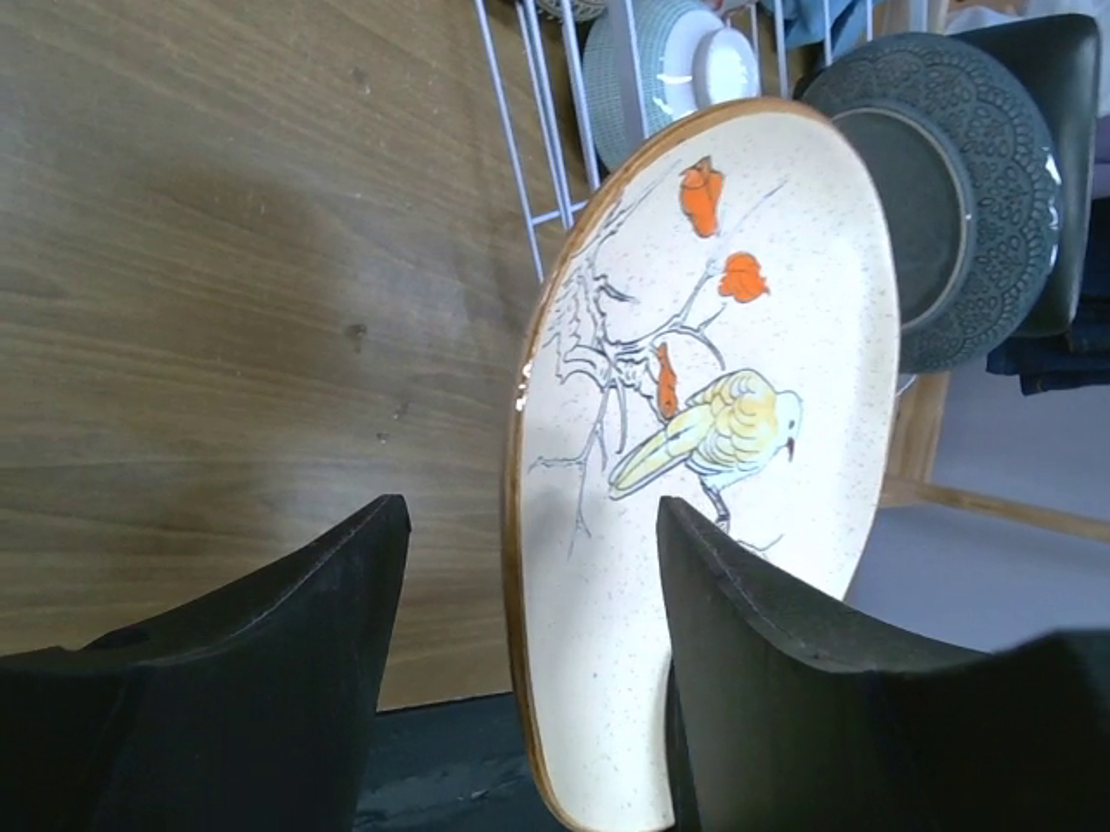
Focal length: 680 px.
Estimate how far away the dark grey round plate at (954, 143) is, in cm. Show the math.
Physical span ≈ 18.8 cm
Opposite edges: (896, 35), (1005, 335)
Span in the image = √((1005 - 896)² + (335 - 35)²) = 319 px
Distance = focal length × physical span / span in the image = 680 × 18.8 / 319 = 40.1 cm
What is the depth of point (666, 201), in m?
0.15
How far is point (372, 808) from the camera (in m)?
0.37
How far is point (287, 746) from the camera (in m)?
0.08
